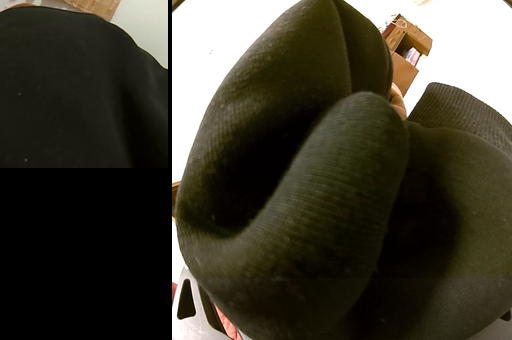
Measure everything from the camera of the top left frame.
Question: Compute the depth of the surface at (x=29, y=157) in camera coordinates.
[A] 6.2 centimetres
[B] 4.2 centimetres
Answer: A

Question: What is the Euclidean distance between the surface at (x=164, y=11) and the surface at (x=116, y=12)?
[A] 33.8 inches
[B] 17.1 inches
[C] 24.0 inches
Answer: C

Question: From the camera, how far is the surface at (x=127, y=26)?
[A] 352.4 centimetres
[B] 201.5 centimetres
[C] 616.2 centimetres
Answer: B

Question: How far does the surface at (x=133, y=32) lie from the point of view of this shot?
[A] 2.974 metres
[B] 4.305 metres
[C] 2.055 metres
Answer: C

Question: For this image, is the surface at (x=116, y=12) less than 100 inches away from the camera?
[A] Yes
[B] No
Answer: A

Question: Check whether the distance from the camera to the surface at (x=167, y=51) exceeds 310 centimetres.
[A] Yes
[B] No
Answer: B

